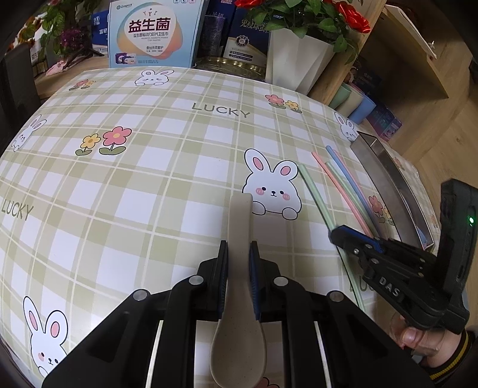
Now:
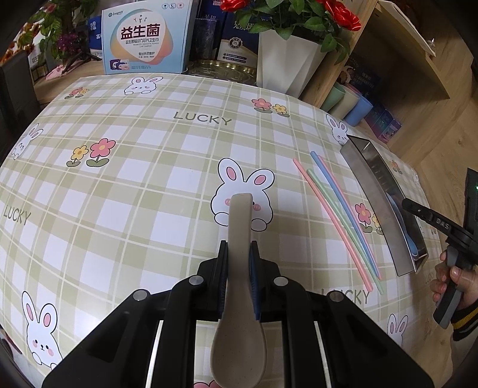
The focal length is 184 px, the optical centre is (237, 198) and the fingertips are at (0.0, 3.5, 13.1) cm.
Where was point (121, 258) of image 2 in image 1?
[147, 253]
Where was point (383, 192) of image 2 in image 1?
[394, 186]
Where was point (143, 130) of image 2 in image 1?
[161, 119]
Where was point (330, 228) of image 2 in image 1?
[351, 217]
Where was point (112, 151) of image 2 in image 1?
[129, 139]
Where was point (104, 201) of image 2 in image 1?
[123, 190]
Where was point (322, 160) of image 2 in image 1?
[337, 154]
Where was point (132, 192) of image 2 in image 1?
[156, 180]
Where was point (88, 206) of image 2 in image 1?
[104, 197]
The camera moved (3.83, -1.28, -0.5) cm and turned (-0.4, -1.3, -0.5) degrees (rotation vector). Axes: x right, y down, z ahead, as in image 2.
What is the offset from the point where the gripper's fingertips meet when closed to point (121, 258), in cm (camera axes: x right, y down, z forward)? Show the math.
Match in image 1: (147, 253)
Lens distortion: too large to triangulate
Estimated depth ≈ 14.3 cm
Right of the camera ≈ -11.1 cm
Down from the camera ≈ 5.7 cm
Offset = (right, down, depth) − fingertips = (-11.1, 5.7, 14.3) − (0.0, 3.5, 13.1) = (-11.1, 2.2, 1.2) cm
Between the fingers? no
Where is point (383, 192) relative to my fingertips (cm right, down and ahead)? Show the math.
Match in image 1: (394, 186)
Lens distortion: too large to triangulate
Estimated depth ≈ 23.7 cm
Right of the camera ≈ 24.3 cm
Down from the camera ≈ -0.9 cm
Offset = (right, down, depth) − fingertips = (24.3, -0.9, 23.7) − (0.0, 3.5, 13.1) = (24.3, -4.4, 10.6) cm
Between the fingers? no
